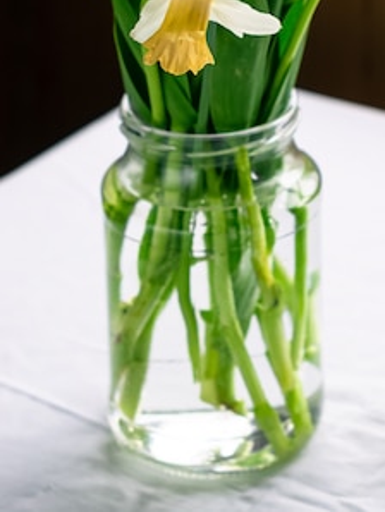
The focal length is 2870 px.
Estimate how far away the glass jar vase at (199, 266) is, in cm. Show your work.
Edge pixels: (210, 135), (212, 473)
Real size ≈ 15.8 cm
Apparent size = √((212 − 210)² + (473 − 135)²) = 338 px
Distance = focal length × real size / apparent size = 2870 × 15.8 / 338 = 134.2 cm
